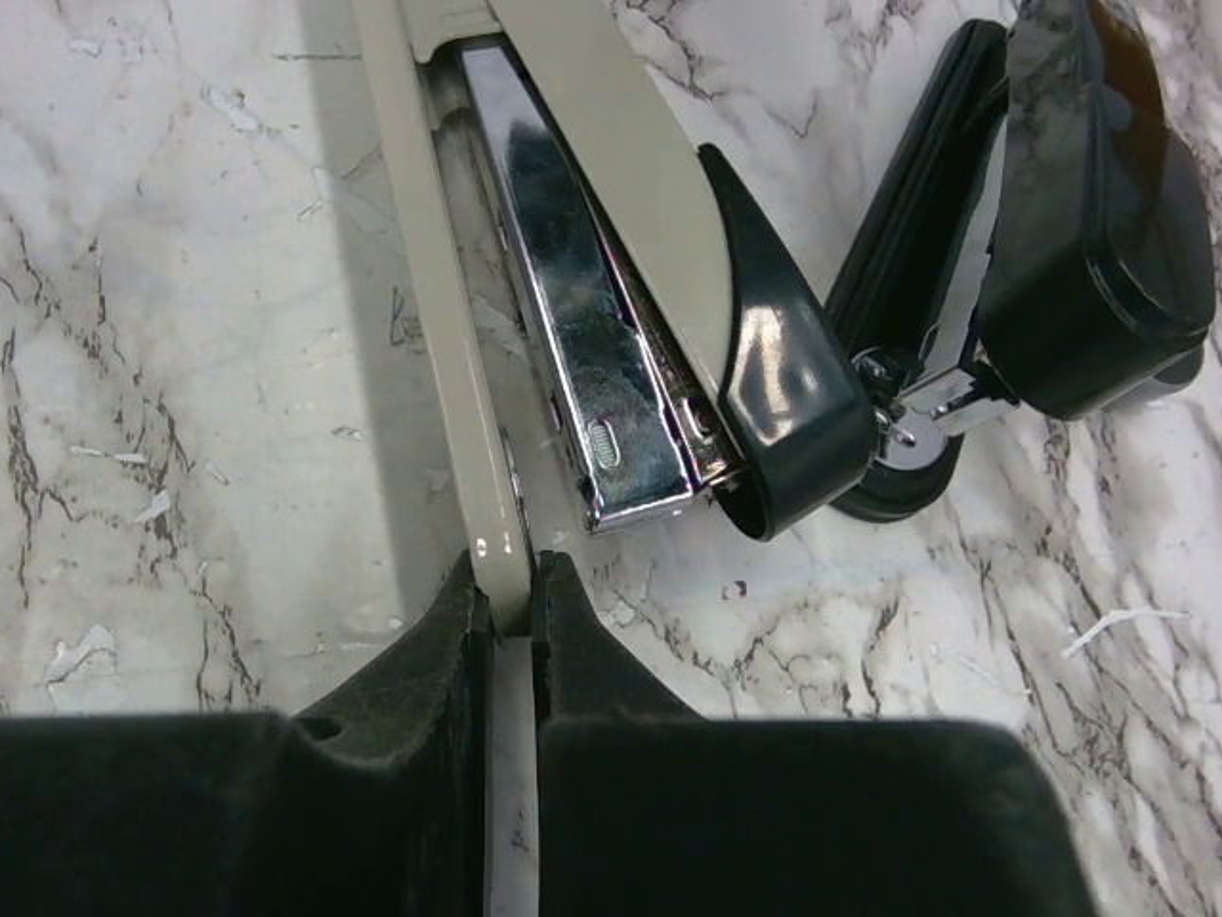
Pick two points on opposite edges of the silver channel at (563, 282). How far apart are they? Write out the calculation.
Physical span ≈ 1.5 cm
Opposite edges: (523, 295), (608, 269)
Apparent span = sqrt((608 - 523)^2 + (295 - 269)^2) = 89 px
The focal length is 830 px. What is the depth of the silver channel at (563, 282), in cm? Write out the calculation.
Distance = focal length * physical span / apparent span = 830 * 1.5 / 89 = 14.0 cm
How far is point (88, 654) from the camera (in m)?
0.133
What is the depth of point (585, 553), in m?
0.162
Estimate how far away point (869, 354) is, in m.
0.183
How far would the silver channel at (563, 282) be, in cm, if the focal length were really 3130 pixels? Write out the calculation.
Distance = focal length * physical span / apparent span = 3130 * 1.5 / 89 = 52.8 cm
